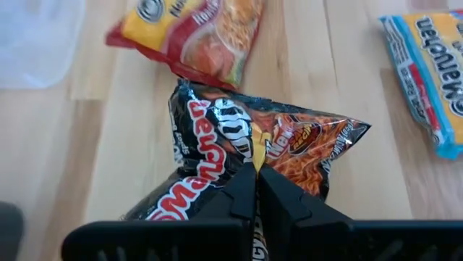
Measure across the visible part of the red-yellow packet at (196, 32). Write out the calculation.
True size: about 11.1 cm
Endpoints: (125, 15), (251, 45)
Size in the image = sqrt((251 - 125)^2 + (45 - 15)^2) = 130 px
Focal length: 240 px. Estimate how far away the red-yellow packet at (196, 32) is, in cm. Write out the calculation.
Distance = focal length * true size / size in the image = 240 * 11.1 / 130 = 20.5 cm
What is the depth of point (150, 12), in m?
0.190
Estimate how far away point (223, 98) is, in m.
0.126
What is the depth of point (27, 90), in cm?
22.8
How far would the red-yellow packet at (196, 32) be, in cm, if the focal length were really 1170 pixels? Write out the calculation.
Distance = focal length * true size / size in the image = 1170 * 11.1 / 130 = 99.9 cm
